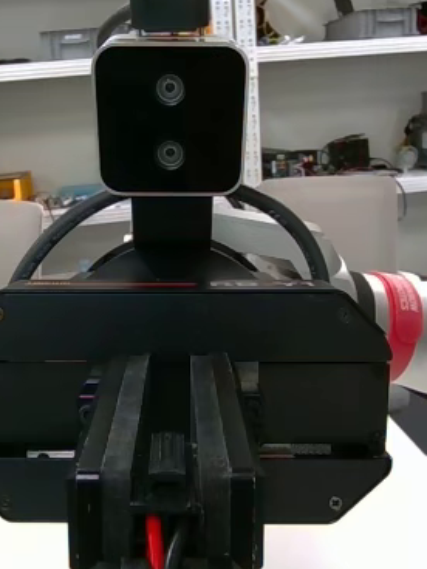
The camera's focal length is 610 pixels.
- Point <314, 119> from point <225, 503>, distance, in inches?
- About 127.4 inches.
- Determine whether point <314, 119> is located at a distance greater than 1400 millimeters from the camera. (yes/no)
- Yes.
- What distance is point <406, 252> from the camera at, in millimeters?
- Roughly 3412 millimeters from the viewpoint.
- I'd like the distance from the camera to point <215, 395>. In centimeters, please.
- 11.9 centimeters or so.
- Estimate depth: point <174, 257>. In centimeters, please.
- Point <174, 257> sits about 18.9 centimeters away.
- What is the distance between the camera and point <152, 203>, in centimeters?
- Approximately 19.0 centimeters.
